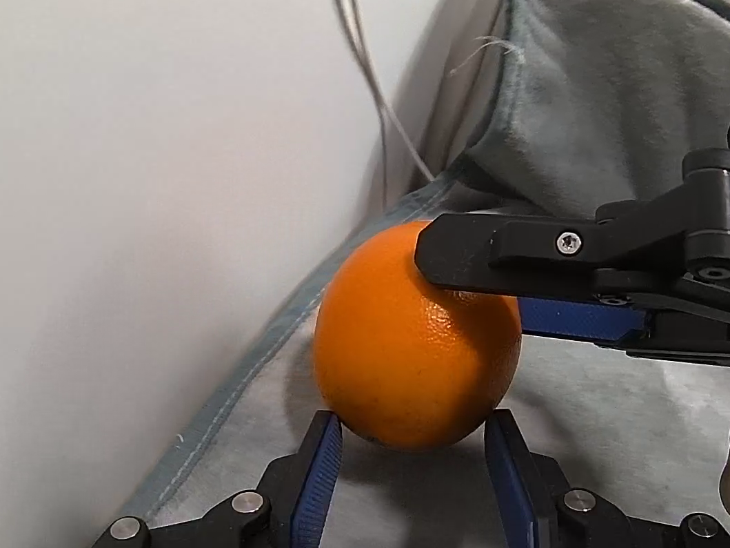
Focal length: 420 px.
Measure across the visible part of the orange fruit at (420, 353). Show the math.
True size ≈ 5.9 cm
Endpoints: (333, 278), (488, 412)
Apparent size = √((488 - 333)² + (412 - 278)²) = 205 px
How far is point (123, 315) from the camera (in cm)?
9.7
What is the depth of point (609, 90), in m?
0.218
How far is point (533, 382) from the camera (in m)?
0.188
